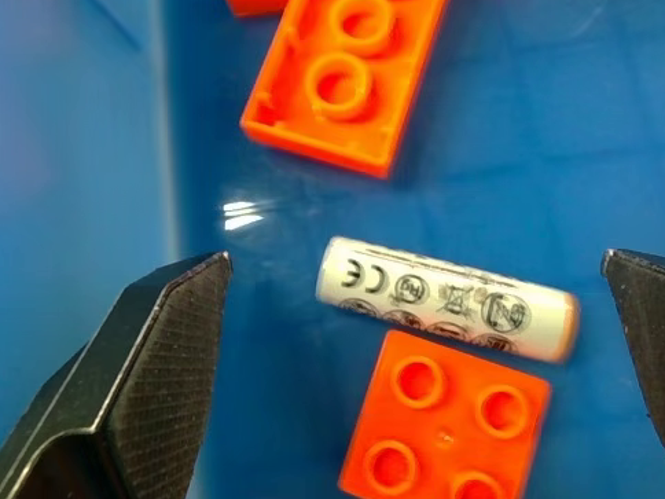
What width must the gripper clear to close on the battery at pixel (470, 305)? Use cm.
1.4 cm.
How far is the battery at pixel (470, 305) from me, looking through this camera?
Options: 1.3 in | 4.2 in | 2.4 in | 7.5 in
4.2 in
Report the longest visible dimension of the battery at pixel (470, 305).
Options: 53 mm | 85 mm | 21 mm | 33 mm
53 mm
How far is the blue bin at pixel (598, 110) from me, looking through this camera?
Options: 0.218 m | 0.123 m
0.123 m
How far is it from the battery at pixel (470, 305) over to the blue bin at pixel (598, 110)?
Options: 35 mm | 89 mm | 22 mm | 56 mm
56 mm
